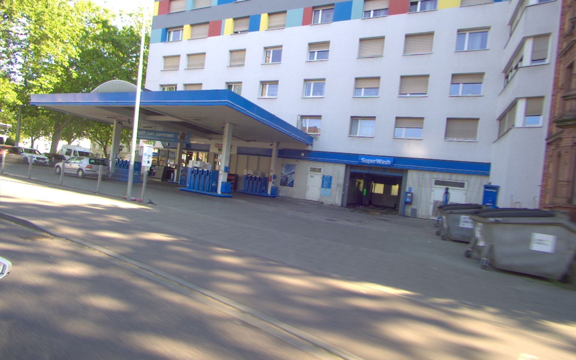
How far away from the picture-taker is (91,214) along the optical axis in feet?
24.8

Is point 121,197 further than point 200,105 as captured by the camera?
No

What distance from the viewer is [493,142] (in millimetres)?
18216

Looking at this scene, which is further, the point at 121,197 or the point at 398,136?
the point at 398,136

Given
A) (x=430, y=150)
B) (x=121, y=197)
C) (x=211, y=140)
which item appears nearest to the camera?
(x=121, y=197)

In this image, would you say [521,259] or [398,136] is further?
[398,136]

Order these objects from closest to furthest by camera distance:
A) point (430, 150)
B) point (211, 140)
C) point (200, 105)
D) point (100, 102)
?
1. point (200, 105)
2. point (100, 102)
3. point (430, 150)
4. point (211, 140)

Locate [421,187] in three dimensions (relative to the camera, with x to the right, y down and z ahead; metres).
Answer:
(8.90, -0.07, 19.99)

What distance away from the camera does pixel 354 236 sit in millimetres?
9314

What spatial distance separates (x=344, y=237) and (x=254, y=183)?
16.2 metres

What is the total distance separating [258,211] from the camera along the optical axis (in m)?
13.1

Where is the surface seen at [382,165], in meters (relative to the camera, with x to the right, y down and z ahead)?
(6.53, -1.53, 20.81)

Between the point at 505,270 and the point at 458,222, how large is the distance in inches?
188

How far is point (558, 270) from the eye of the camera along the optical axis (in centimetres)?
604

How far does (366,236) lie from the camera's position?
9596mm

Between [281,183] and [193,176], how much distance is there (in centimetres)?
780

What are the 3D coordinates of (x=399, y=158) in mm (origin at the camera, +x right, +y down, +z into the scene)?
(7601, -1984, 20410)

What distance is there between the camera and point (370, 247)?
298 inches

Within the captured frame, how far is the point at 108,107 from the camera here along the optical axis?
60.0ft

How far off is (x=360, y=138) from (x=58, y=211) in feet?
60.3

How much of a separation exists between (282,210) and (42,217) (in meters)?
9.83

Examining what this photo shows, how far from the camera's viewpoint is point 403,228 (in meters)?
13.9

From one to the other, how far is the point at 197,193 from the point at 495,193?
16711mm
